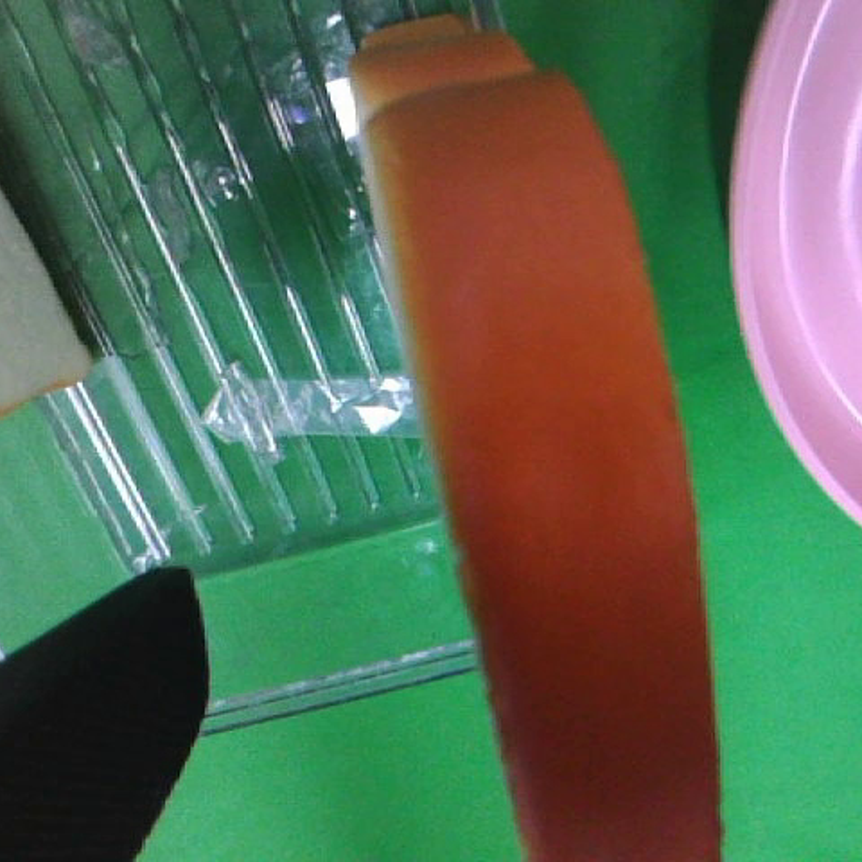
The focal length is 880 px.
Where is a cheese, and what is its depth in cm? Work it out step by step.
Position in the image: (514, 259)
Edges: (448, 504), (682, 448)
Size in pixels = sqrt((682 - 448)**2 + (504 - 448)**2) = 241 px
Real size ~ 2.0 cm
Distance = focal length * real size / size in pixels = 880 * 2.0 / 241 = 7.3 cm
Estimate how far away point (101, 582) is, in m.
0.23
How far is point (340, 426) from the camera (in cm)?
21.4
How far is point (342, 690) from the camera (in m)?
0.25
